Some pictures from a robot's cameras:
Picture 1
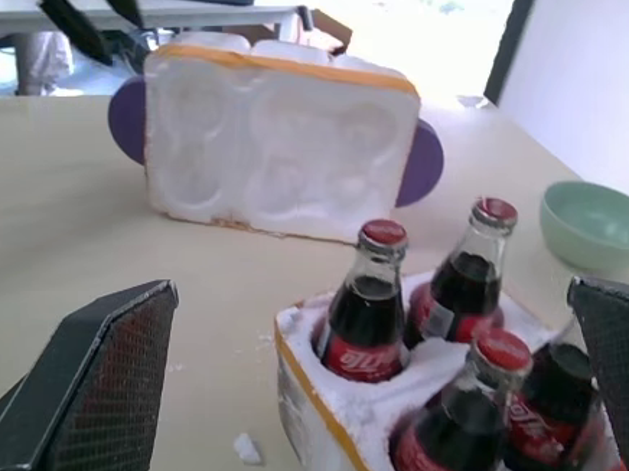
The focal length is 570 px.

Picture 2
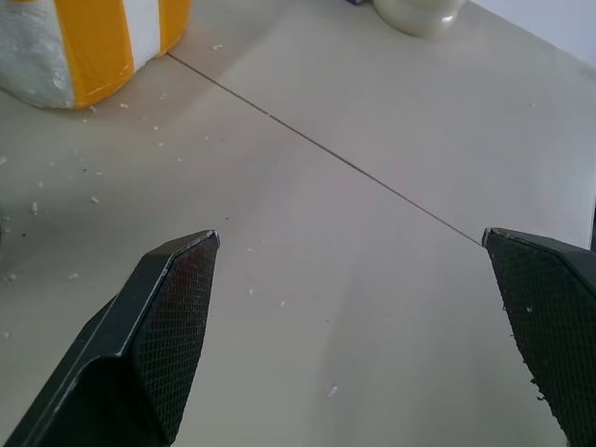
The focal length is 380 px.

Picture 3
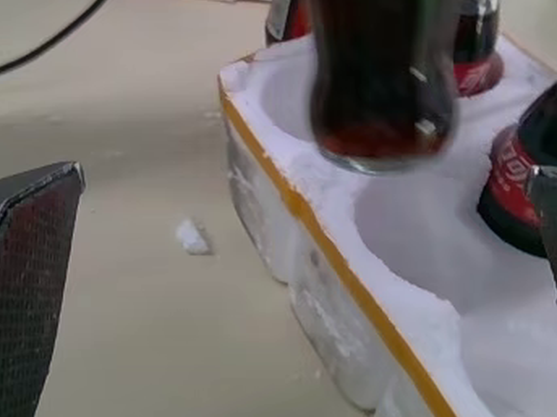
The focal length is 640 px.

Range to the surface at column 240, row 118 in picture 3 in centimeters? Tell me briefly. 33 cm or so.
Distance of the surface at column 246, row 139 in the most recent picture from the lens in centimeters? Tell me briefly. 33 cm from the camera.
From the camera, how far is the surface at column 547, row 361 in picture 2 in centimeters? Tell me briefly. Maybe 7 cm.
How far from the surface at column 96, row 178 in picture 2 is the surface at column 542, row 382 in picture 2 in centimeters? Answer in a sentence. That's roughly 26 cm.
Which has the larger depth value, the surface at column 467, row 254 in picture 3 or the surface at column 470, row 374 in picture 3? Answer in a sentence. I think the surface at column 467, row 254 in picture 3.
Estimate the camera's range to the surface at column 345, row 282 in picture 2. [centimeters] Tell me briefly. Estimated at 26 cm.
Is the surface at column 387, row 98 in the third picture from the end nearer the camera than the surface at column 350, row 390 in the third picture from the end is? No.
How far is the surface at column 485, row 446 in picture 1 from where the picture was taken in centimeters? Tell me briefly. 28 cm.
